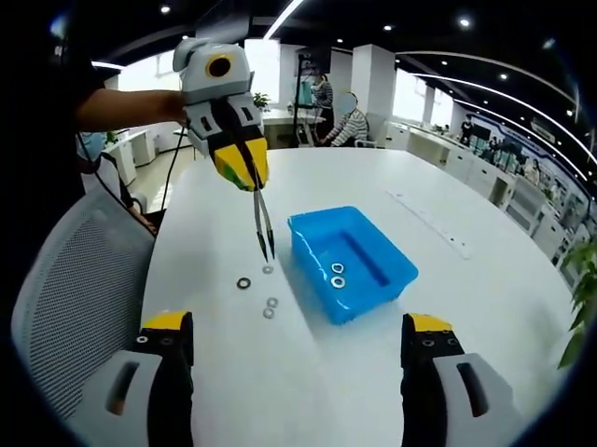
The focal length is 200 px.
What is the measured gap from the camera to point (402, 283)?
20.0 centimetres

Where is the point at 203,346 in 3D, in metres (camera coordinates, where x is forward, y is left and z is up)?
(0.174, 0.108, -0.135)

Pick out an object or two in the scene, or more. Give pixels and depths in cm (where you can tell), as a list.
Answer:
- mesh chair (76, 308)
- container (391, 277): 25.5 cm

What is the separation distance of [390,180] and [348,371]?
0.58m

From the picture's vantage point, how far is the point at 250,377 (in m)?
0.15

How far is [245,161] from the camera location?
0.17m

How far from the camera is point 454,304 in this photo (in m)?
0.22

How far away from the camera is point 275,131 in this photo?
2.73 m

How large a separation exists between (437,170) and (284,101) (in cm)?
382.1

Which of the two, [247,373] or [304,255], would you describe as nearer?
[247,373]

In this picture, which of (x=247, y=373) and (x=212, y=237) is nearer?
(x=247, y=373)

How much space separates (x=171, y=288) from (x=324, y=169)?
1.790ft

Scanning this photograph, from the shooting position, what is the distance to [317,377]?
0.16m

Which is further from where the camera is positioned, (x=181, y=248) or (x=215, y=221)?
(x=215, y=221)

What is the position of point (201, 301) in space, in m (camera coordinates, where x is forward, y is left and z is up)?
(0.223, 0.130, -0.097)

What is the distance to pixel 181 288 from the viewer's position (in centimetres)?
23.4

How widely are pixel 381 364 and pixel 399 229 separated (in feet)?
0.92

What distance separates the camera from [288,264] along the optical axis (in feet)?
0.95
